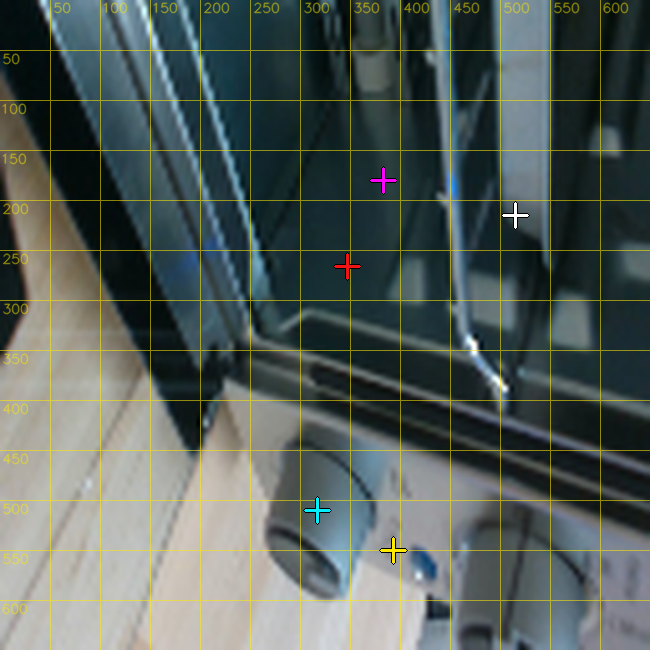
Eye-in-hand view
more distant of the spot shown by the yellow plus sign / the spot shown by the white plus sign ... The spot shown by the yellow plus sign
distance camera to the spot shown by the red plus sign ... 19.5cm
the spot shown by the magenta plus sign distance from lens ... 20.9cm
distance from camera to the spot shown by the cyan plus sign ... 18.9cm
